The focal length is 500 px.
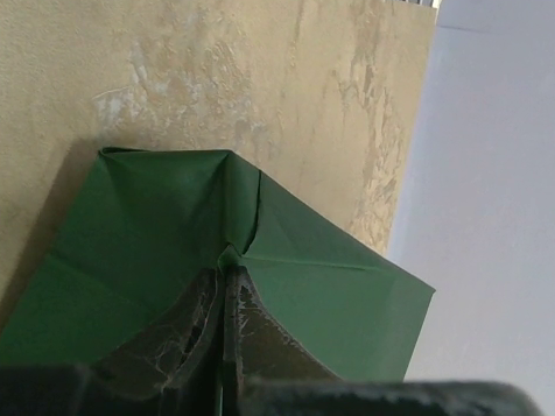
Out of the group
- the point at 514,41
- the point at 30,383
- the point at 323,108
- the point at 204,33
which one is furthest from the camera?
the point at 514,41

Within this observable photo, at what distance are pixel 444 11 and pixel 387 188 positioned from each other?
162 millimetres

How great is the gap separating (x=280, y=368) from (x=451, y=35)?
1.404ft

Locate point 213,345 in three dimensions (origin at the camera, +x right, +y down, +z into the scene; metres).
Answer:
(-0.011, 0.024, 0.089)

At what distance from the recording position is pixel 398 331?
9.35 inches

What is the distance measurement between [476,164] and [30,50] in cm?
39.1

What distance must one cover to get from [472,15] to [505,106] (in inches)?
3.22

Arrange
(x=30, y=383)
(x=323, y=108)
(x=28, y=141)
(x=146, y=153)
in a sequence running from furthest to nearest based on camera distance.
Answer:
(x=323, y=108) → (x=146, y=153) → (x=28, y=141) → (x=30, y=383)

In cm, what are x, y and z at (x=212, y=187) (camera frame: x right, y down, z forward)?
(-2.3, -0.8, 17.8)

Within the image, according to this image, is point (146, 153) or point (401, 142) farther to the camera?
point (401, 142)

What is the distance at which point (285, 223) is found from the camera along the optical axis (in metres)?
0.182

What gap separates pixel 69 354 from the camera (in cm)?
16.9

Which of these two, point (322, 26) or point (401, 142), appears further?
point (401, 142)

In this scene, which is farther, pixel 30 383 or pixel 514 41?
pixel 514 41

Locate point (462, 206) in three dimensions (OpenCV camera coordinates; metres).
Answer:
(0.167, -0.001, 0.464)

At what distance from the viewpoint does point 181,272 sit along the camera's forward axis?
16.8 cm

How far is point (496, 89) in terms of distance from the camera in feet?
1.403

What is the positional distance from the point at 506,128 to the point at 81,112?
1.210 ft

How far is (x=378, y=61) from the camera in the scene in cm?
34.9

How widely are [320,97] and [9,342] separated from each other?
210 mm

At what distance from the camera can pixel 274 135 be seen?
27.4 cm

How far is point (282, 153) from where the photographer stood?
0.938ft

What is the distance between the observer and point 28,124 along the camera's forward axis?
156mm
